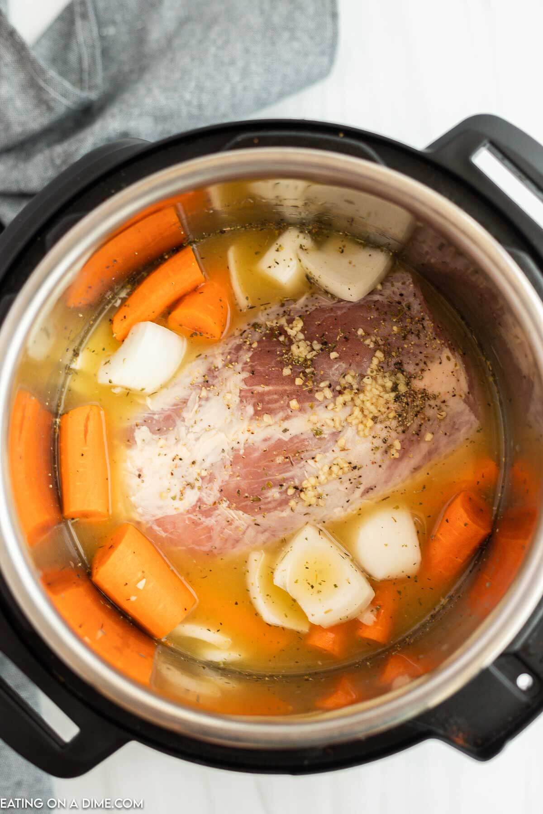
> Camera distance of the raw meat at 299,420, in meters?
About 0.374 meters
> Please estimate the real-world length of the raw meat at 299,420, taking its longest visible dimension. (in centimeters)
About 16.5 centimeters
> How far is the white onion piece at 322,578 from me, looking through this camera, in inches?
About 14.6 inches
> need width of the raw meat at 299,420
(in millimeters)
About 98 millimeters
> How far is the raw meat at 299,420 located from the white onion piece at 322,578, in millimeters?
About 73 millimeters
